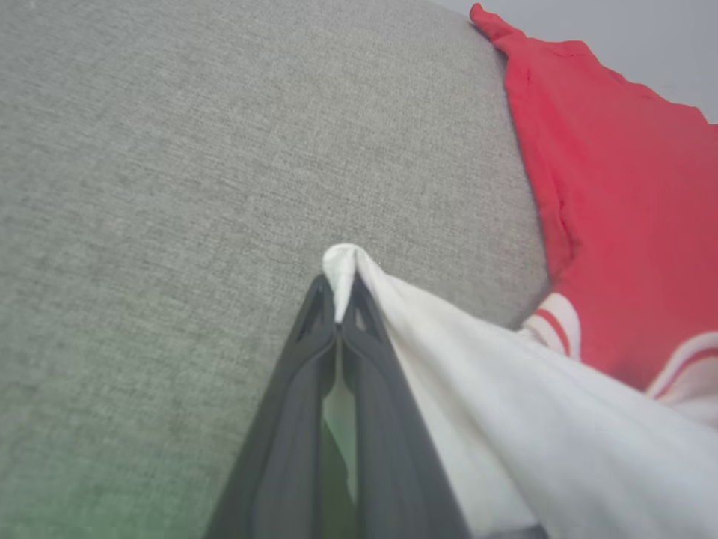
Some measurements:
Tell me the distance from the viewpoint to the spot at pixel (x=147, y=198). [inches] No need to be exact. 4 in
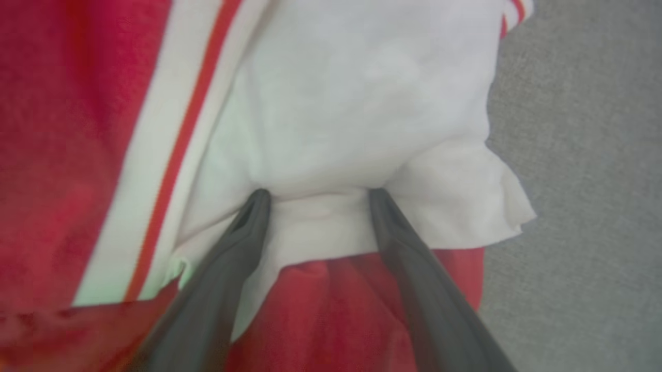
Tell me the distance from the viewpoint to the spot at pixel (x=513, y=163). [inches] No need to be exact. 4 in
